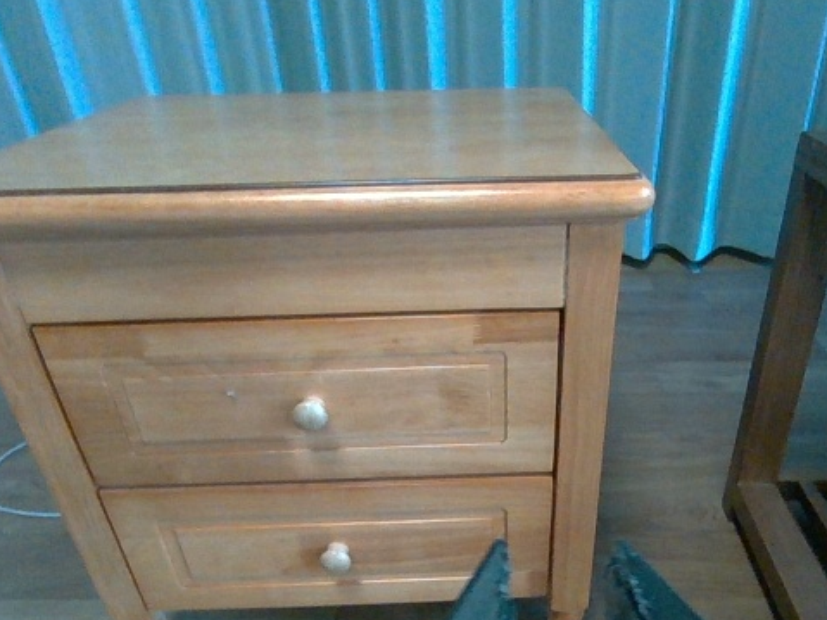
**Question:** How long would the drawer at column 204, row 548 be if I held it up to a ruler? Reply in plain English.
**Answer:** The longest side of the drawer at column 204, row 548 is approximately 36.8 centimeters.

